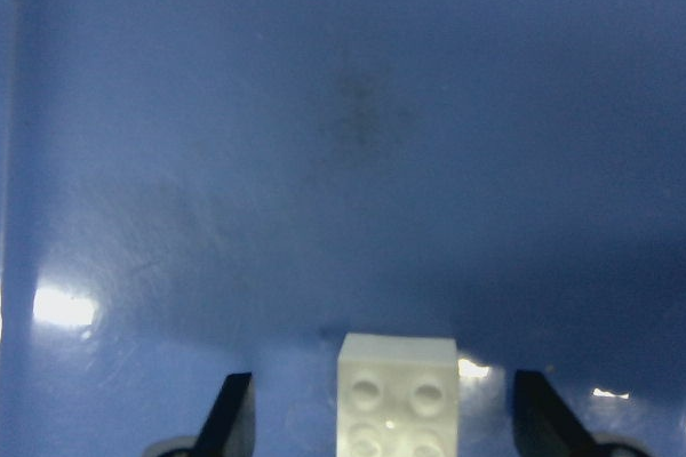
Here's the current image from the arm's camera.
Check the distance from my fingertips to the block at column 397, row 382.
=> Looks like 1.0 cm.
